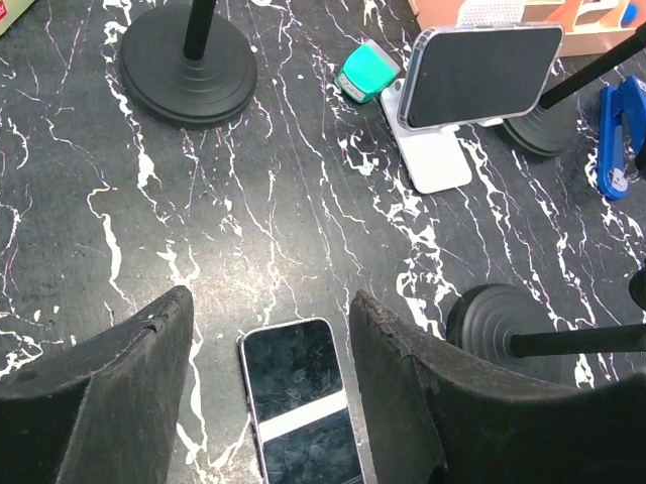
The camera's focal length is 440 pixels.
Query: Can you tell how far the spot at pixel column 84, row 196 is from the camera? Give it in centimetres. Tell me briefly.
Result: About 30 cm.
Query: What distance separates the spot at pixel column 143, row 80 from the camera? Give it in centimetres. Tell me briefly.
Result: It's 32 cm away.
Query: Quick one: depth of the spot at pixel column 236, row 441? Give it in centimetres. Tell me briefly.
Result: Roughly 29 cm.
